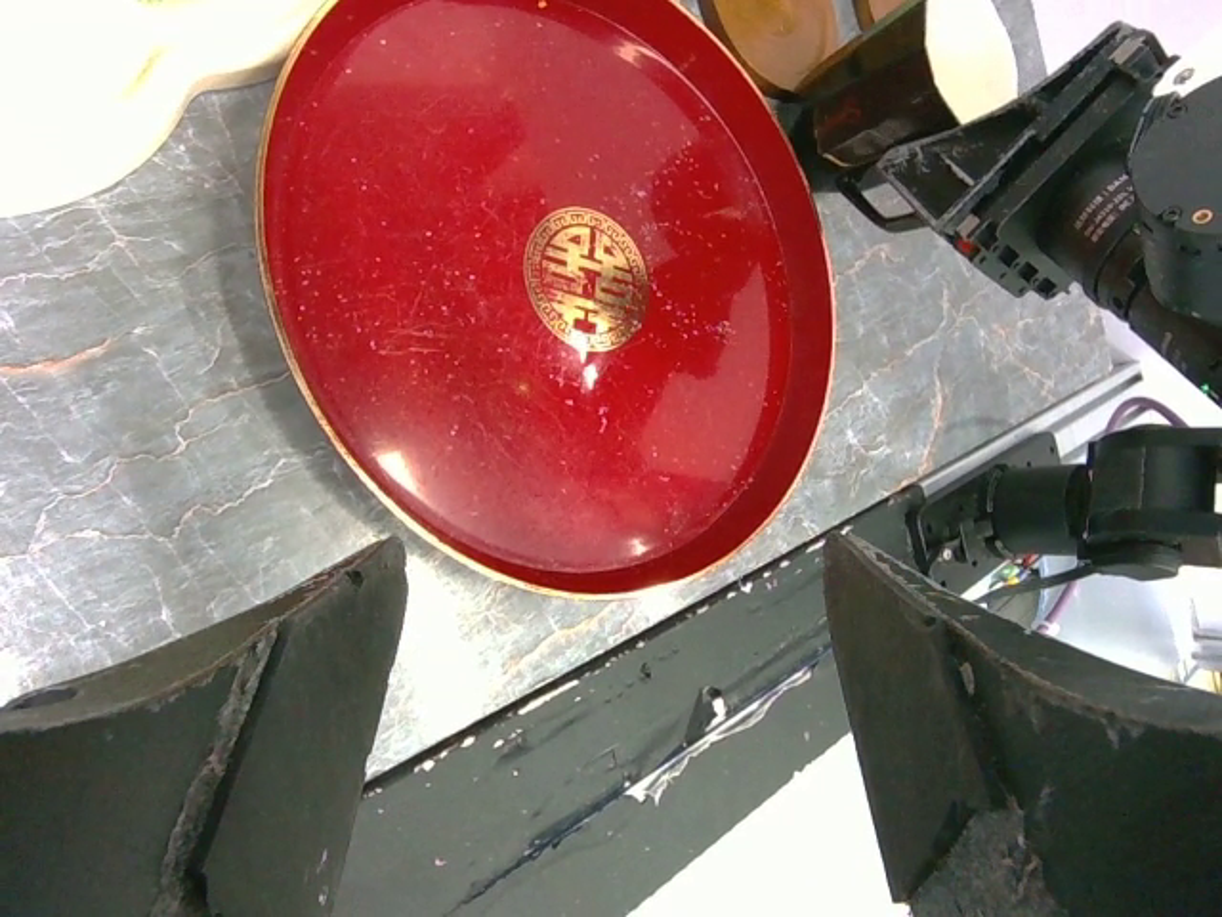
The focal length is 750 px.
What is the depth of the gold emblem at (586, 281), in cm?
37.2
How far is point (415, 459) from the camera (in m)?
0.307
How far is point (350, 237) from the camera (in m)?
0.299
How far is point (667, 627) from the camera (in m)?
0.380
